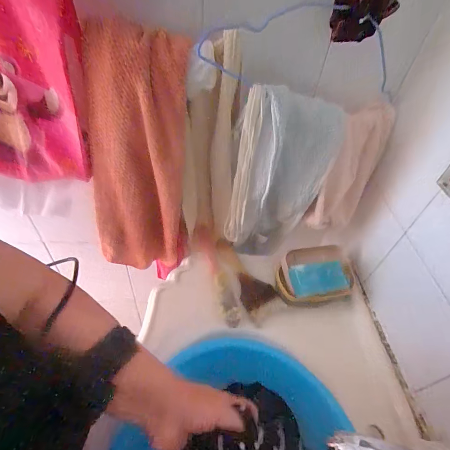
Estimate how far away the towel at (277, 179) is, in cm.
51.0
